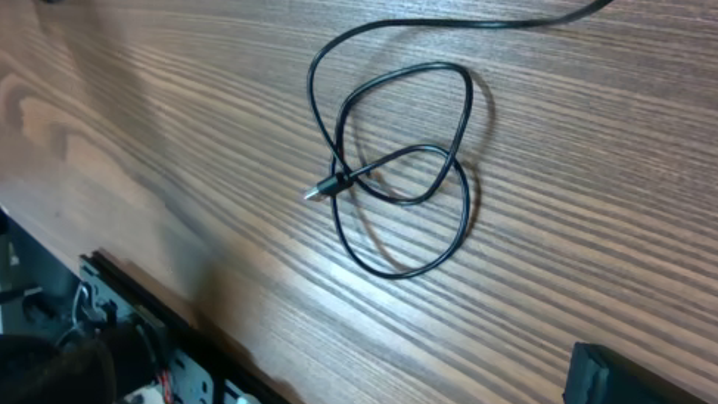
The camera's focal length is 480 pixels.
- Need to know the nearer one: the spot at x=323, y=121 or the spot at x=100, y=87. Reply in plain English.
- The spot at x=323, y=121 is closest.
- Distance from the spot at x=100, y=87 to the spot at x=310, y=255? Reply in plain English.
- Close to 28.6 cm.
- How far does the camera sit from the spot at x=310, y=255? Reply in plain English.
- About 32.1 cm.
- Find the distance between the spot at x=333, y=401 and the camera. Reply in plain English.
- 33.6 cm, roughly.
